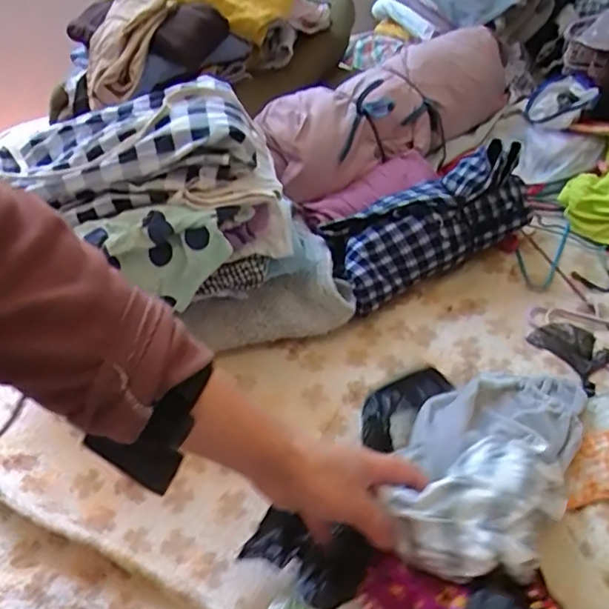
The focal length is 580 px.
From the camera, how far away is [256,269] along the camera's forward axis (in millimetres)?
646

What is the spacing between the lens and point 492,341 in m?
0.674

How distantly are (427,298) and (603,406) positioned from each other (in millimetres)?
238

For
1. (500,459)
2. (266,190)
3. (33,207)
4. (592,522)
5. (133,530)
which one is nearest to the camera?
(33,207)

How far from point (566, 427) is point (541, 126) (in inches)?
19.71

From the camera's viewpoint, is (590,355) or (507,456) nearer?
(507,456)

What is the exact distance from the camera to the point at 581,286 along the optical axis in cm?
72.0

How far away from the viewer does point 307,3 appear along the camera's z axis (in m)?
0.957

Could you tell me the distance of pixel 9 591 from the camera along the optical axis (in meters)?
0.539

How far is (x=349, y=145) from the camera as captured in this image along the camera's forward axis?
82.5 cm

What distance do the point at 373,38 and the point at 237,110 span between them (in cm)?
65.5

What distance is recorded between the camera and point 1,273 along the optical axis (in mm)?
310

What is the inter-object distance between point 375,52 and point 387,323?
0.692 m

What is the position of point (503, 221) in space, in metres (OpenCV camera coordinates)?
(0.244, -0.102, 0.714)

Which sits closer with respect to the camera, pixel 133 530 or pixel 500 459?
pixel 500 459

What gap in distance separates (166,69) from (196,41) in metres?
0.059

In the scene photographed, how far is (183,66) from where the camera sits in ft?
2.682

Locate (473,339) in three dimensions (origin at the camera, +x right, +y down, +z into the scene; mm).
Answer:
(196, 41, 674)

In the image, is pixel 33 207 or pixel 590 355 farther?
pixel 590 355

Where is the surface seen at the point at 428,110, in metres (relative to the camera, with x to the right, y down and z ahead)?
(0.181, -0.284, 0.850)

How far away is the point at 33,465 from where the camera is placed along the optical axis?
0.637 m

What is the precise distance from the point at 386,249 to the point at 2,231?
47.2 cm

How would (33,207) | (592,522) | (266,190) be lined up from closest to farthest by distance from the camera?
(33,207), (592,522), (266,190)
